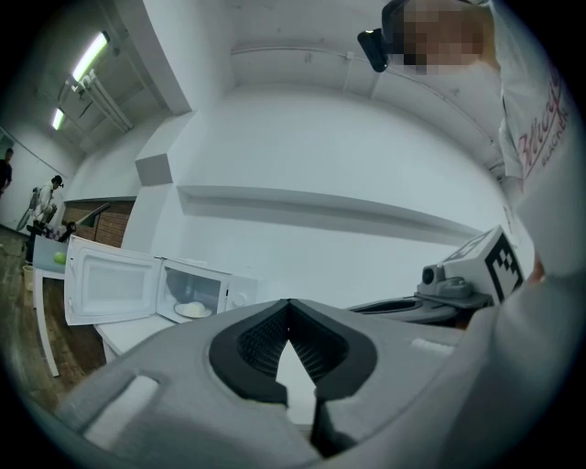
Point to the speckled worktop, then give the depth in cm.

The camera can't see the speckled worktop from here.

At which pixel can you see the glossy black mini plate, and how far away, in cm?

There isn't a glossy black mini plate in this view.

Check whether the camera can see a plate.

yes

